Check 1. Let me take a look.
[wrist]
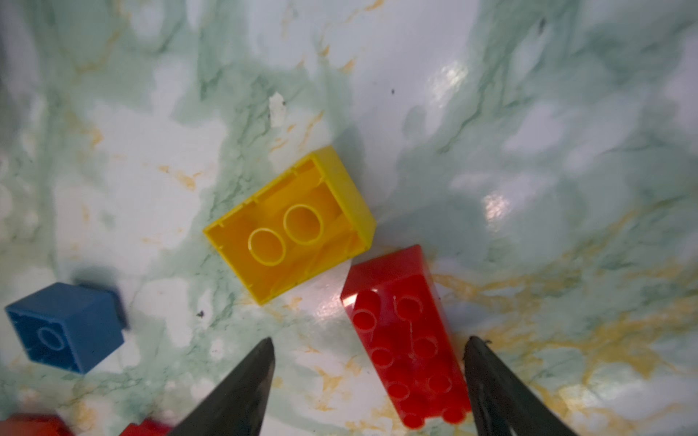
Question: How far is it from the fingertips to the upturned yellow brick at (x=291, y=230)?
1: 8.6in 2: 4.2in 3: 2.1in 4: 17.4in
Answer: 3

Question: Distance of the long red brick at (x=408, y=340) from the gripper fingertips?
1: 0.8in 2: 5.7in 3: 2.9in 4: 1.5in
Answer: 1

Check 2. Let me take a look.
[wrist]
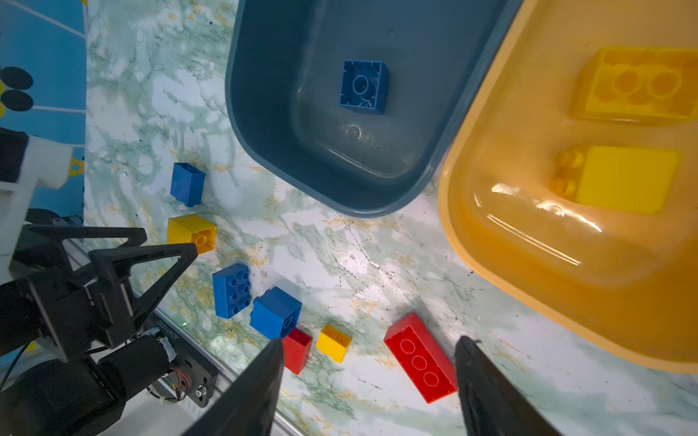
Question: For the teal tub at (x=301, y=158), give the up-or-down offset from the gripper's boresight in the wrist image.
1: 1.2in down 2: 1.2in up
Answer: 2

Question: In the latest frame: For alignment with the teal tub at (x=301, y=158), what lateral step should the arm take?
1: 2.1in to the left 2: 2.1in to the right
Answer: 1

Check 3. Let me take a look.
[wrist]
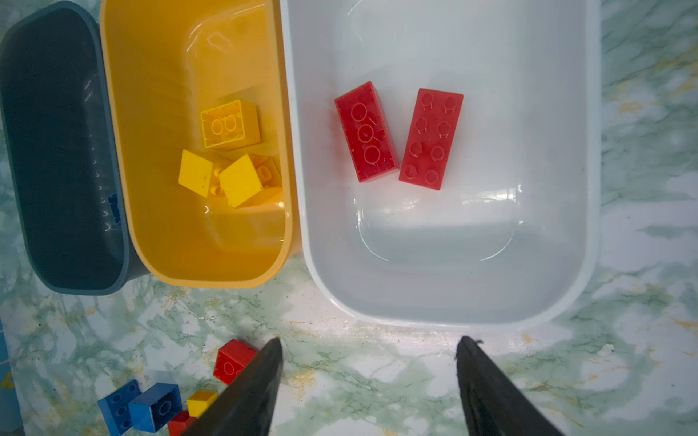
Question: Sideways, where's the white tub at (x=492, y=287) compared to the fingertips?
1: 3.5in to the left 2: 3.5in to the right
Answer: 2

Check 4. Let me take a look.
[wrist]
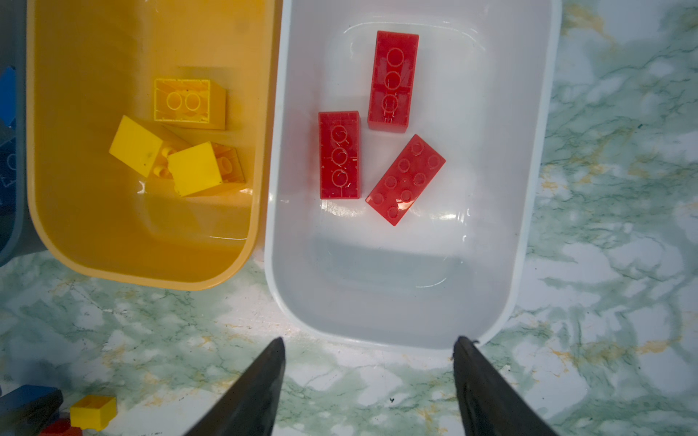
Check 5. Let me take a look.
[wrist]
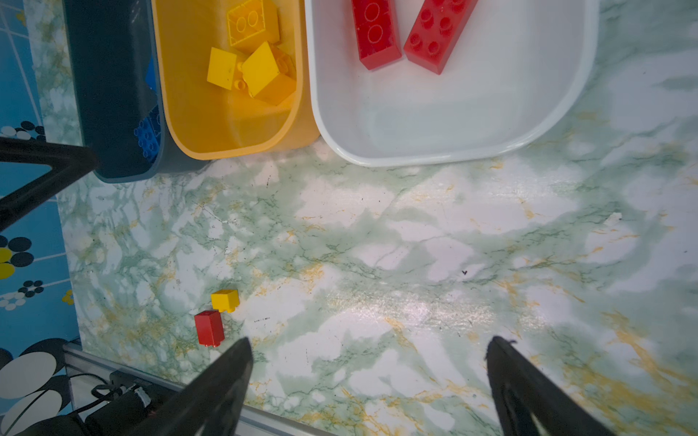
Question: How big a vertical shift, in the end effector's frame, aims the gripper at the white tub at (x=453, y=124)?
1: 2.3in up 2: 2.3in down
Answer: 1

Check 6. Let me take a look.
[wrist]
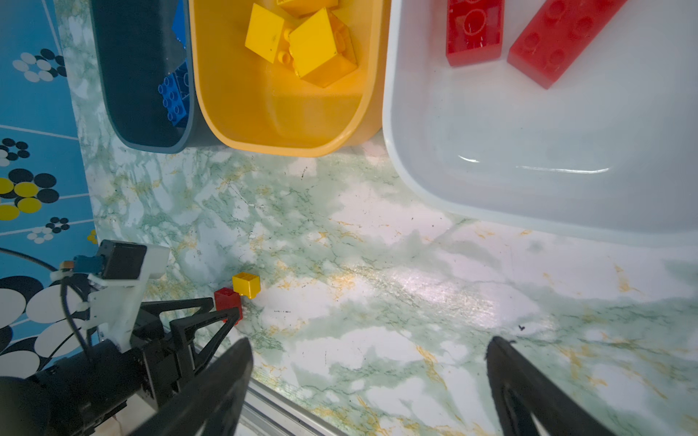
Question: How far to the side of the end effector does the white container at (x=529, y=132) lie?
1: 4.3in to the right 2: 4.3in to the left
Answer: 1

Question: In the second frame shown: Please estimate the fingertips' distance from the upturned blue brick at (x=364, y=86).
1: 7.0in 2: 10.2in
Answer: 1

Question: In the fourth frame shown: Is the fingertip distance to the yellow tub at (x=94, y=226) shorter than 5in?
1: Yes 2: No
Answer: 2

